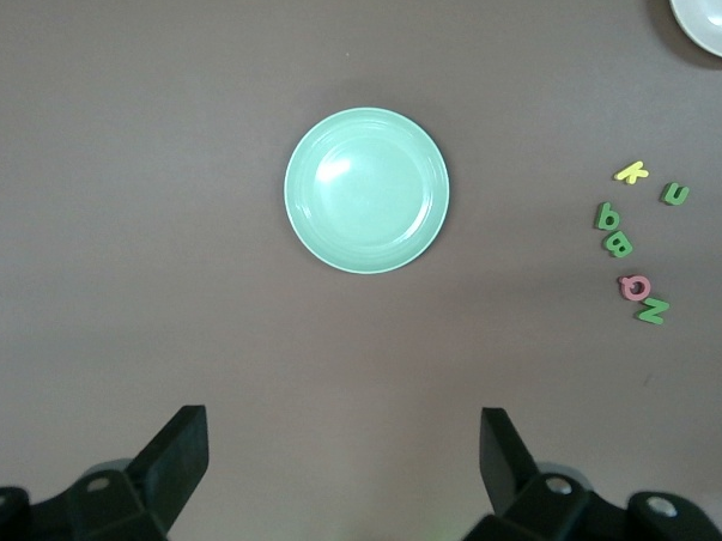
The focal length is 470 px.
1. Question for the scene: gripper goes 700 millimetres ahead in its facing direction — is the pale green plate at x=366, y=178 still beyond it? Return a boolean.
False
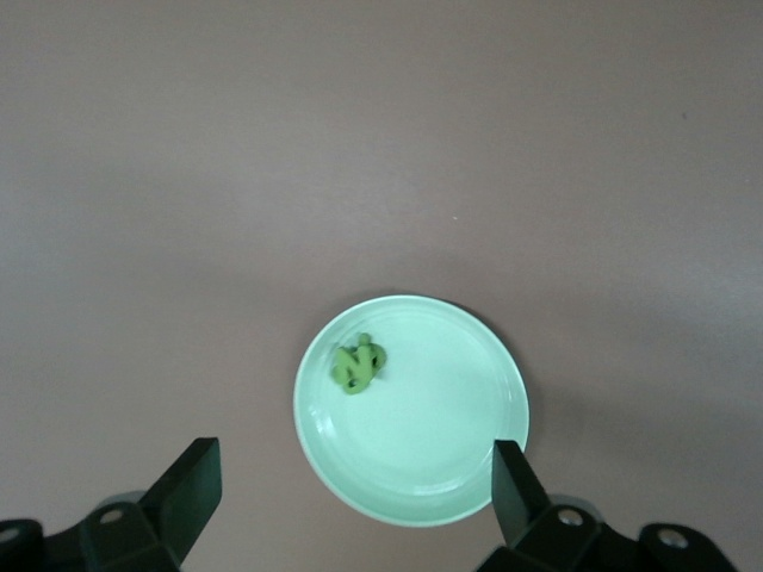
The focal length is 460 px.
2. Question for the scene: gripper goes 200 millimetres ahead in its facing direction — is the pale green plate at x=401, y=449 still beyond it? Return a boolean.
True
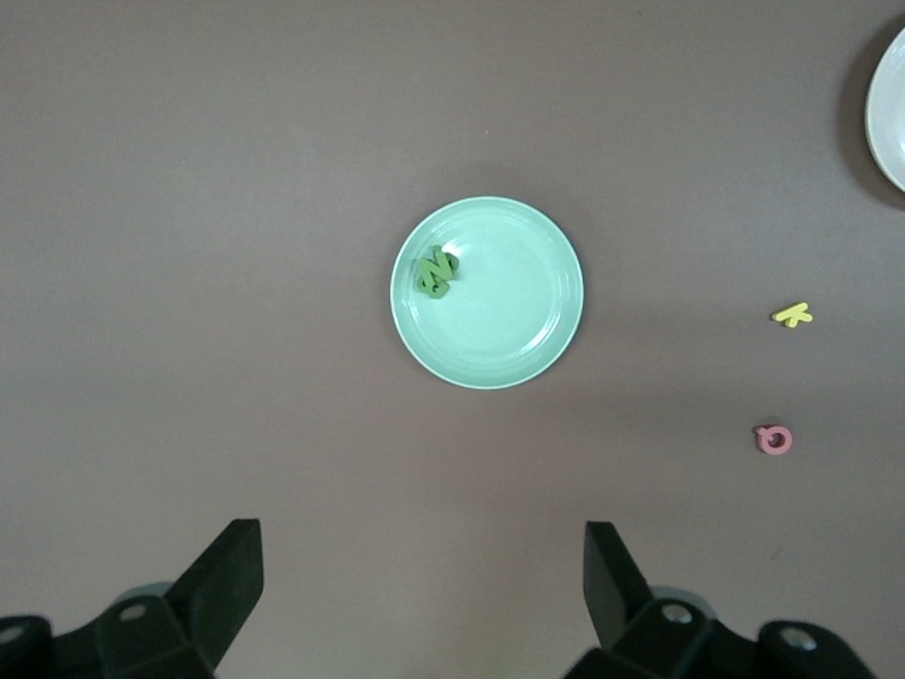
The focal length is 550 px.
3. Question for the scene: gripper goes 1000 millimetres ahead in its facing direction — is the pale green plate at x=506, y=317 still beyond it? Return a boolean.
False
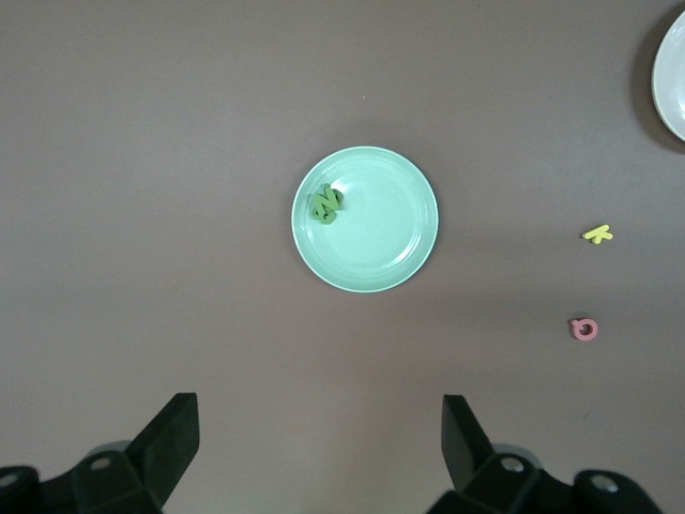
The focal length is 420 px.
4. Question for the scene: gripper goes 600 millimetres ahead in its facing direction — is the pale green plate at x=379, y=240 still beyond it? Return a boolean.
False
